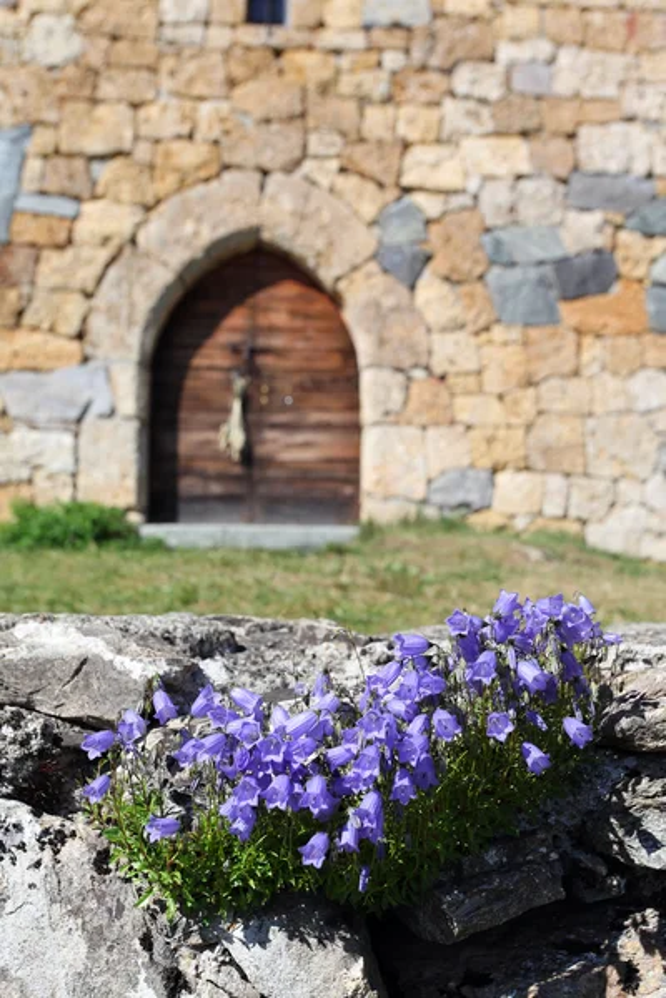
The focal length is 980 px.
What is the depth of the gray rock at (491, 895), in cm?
207.8
